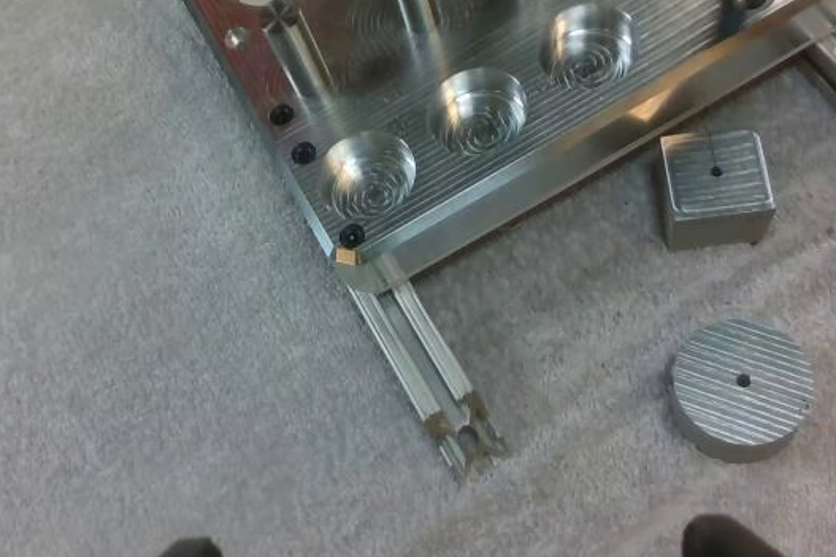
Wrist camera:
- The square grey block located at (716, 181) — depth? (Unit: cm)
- 39.2cm.
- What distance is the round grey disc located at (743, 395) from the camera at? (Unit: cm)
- 36.0cm.
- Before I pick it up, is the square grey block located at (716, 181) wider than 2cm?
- Yes.
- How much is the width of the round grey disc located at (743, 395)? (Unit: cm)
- 4.9cm.
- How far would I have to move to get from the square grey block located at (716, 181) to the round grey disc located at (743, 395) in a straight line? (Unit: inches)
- 3.5in.
